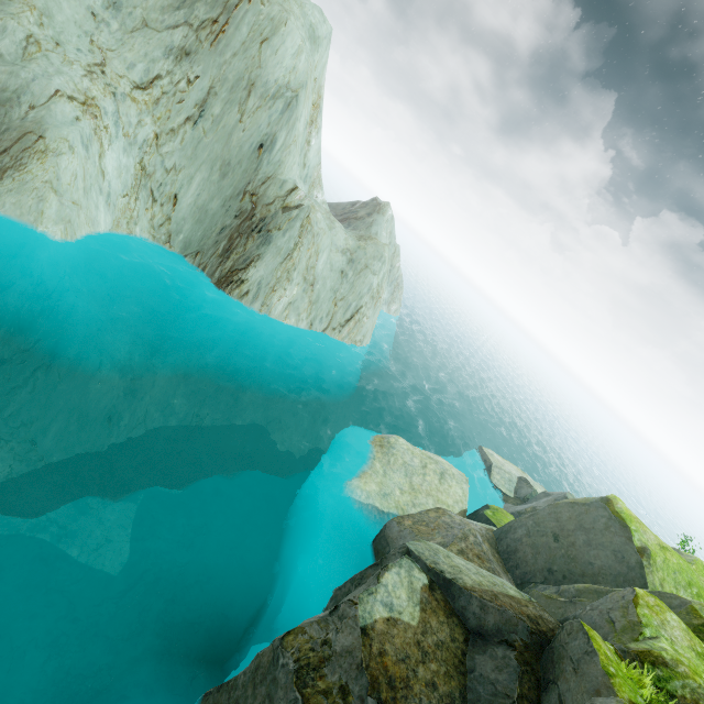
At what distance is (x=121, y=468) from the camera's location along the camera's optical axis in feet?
57.8

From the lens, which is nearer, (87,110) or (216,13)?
(87,110)

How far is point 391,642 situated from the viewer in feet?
19.8

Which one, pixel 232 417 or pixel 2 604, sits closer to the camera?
pixel 2 604

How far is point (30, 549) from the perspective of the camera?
384 inches

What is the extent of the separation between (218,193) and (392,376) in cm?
2755

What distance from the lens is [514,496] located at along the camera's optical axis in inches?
936

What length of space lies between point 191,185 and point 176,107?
10.9 feet

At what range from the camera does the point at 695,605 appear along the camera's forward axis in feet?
26.8

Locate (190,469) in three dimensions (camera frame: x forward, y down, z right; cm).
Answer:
(1933, 643, -885)

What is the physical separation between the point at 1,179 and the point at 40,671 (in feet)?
50.5

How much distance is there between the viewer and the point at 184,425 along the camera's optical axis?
19.7 meters

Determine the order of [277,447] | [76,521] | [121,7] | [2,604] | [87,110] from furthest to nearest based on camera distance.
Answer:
[277,447] > [121,7] > [87,110] > [76,521] > [2,604]

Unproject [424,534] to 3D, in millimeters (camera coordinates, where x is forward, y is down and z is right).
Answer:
(12180, 6299, 2493)

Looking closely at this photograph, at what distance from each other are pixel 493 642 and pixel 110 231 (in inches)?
801

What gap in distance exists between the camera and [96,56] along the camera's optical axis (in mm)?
14391

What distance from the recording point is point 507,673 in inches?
238

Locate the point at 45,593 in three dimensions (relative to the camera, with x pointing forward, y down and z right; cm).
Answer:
(934, 641, -813)

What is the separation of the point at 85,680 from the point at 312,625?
7239 mm

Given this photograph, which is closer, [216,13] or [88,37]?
[88,37]

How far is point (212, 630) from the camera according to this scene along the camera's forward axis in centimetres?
1127

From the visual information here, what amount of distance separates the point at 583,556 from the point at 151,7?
90.6 feet

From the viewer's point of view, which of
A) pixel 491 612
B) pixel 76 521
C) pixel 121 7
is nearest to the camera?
pixel 491 612
